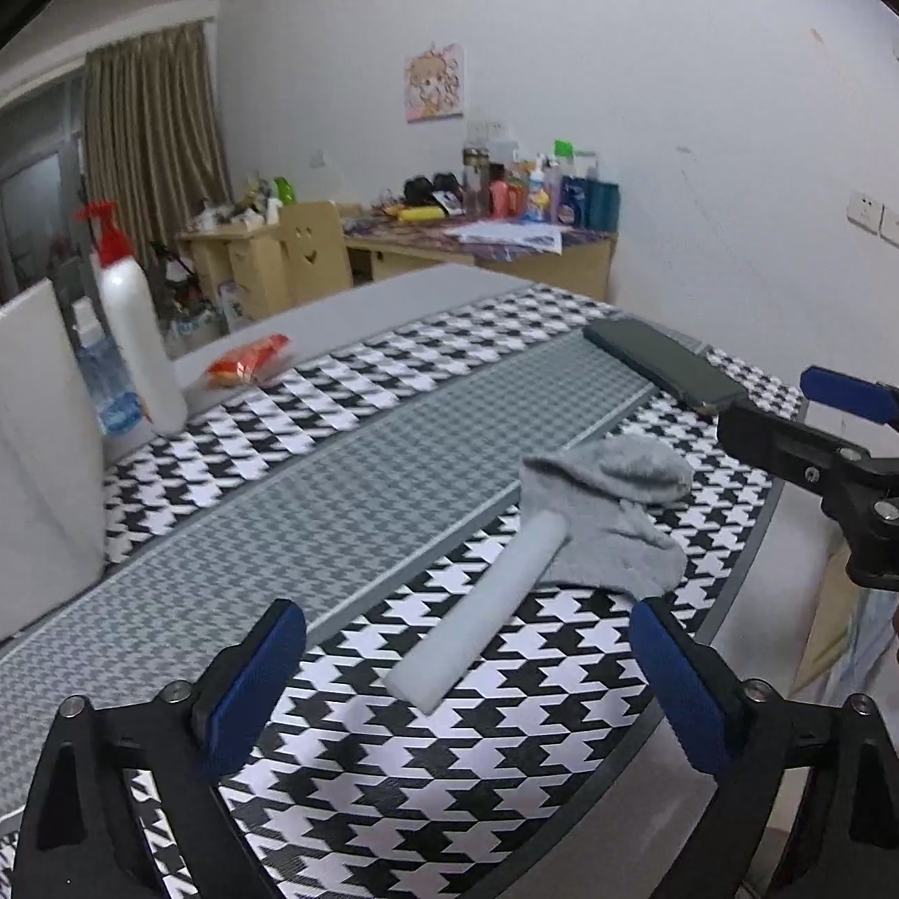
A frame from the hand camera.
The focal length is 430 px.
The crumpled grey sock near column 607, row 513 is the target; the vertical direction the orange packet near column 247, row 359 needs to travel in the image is down.
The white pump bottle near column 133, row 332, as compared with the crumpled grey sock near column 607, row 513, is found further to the left in the image.
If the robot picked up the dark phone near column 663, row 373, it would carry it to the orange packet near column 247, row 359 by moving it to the left in the frame.
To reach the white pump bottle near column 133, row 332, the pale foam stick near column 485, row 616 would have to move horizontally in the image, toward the left.
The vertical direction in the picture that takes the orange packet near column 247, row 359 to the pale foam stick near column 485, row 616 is down.
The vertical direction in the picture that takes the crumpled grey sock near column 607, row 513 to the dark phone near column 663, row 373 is up.
